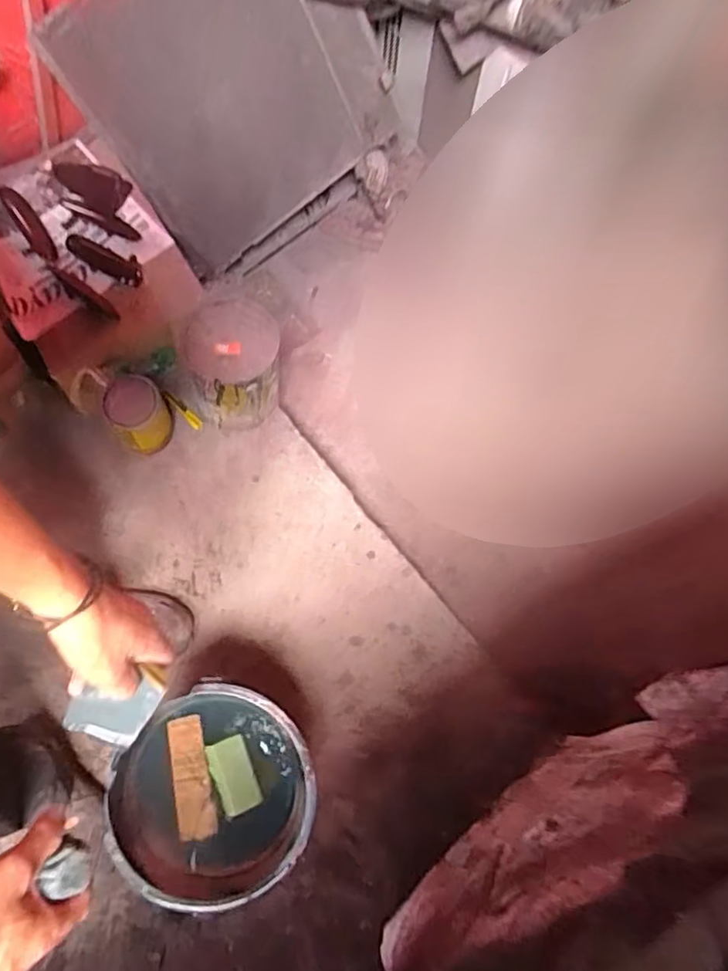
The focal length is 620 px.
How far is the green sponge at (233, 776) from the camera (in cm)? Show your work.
Opposite edges: (221, 740), (245, 812)
Physical size ≈ 11.1 cm
Size in the image = sqrt((245 - 221)^2 + (812 - 740)^2) = 76 px
Distance = focal length * physical size / size in the image = 620 * 11.1 / 76 = 90.6 cm
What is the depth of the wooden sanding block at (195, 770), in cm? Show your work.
Opposite edges: (183, 717), (201, 841)
Physical size ≈ 18.0 cm
Size in the image = sqrt((201 - 183)^2 + (841 - 717)^2) = 125 px
Distance = focal length * physical size / size in the image = 620 * 18.0 / 125 = 89.3 cm
